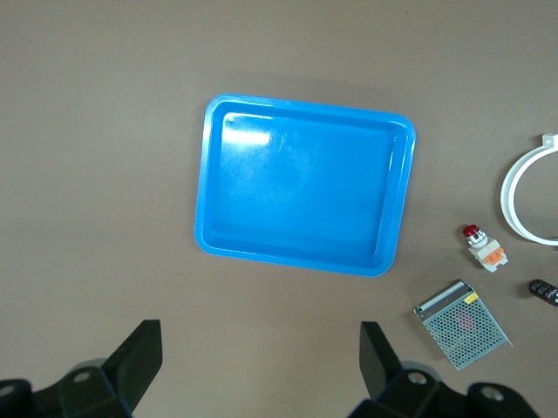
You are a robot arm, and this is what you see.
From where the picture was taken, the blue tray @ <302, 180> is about fifty-seven centimetres away.
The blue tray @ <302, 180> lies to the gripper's right.
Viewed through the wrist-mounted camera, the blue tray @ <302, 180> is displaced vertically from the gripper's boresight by eight centimetres up.
